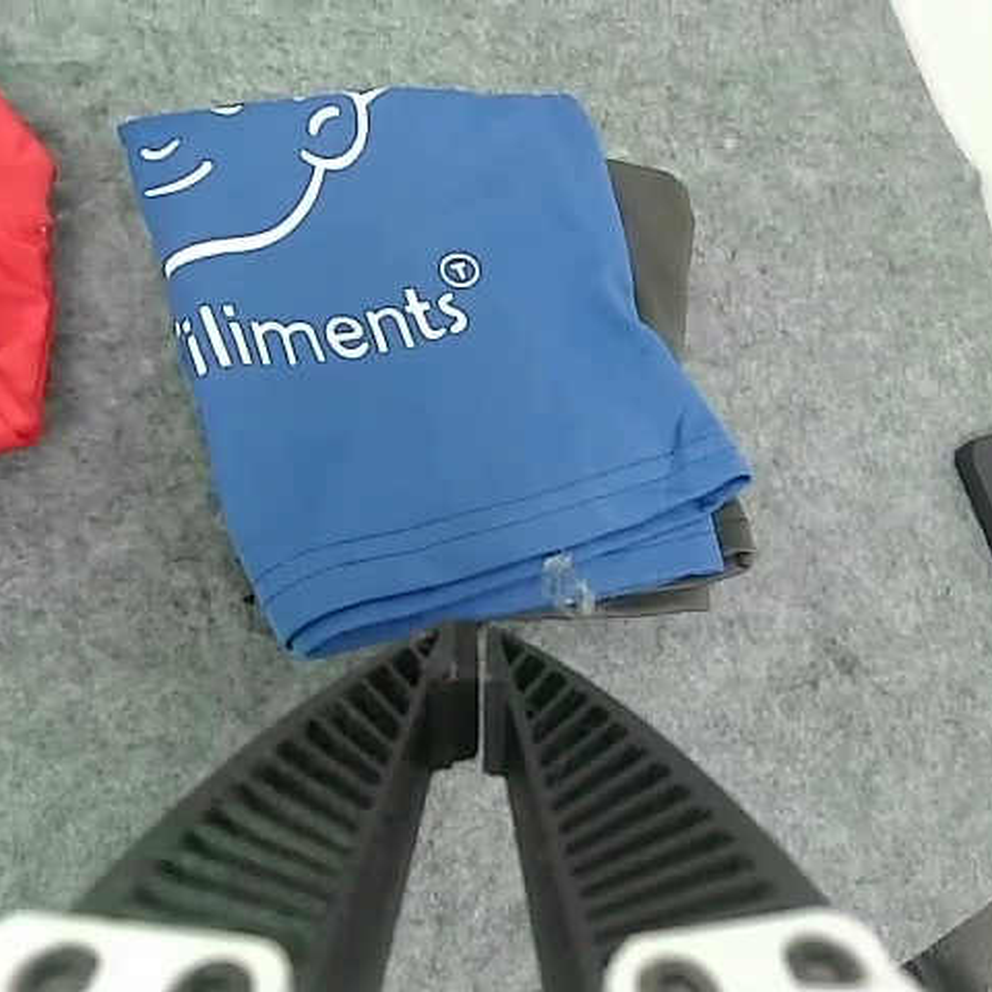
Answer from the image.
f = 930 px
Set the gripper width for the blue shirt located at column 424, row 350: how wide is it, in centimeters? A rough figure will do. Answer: It measures about 14 cm.
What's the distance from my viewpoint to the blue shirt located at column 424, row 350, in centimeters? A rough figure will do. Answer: The blue shirt located at column 424, row 350 sits about 28 cm away.
